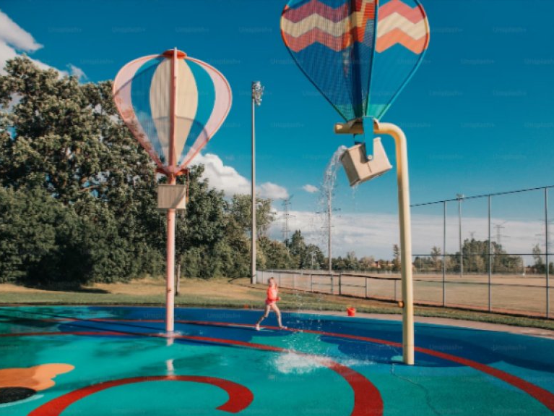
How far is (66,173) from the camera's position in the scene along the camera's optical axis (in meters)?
36.2

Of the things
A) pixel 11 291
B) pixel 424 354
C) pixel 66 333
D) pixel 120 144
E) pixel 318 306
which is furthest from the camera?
pixel 120 144

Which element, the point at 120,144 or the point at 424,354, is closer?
the point at 424,354

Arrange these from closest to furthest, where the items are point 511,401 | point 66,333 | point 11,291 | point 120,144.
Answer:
point 511,401 < point 66,333 < point 11,291 < point 120,144

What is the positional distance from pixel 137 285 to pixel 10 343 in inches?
1014

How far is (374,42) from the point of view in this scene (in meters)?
8.24

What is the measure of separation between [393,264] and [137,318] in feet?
191

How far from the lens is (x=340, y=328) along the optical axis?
1404cm

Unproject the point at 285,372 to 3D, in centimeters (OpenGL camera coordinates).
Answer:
(17, -320, -863)

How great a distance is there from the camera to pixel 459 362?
9.54 metres

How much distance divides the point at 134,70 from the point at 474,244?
27976mm

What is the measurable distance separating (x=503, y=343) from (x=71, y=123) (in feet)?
116

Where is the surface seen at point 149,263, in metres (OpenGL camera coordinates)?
(-11.26, -4.90, -39.25)

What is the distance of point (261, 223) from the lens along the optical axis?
78.1 metres

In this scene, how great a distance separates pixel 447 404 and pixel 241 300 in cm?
1790

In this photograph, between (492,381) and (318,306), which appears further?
(318,306)

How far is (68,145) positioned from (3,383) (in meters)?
31.7

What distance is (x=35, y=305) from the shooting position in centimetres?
1976

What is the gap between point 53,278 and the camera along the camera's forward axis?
106 ft

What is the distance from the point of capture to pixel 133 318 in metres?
16.1

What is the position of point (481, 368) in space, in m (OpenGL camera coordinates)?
(4.23, -3.32, -9.06)

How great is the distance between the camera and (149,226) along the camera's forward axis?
2715 cm
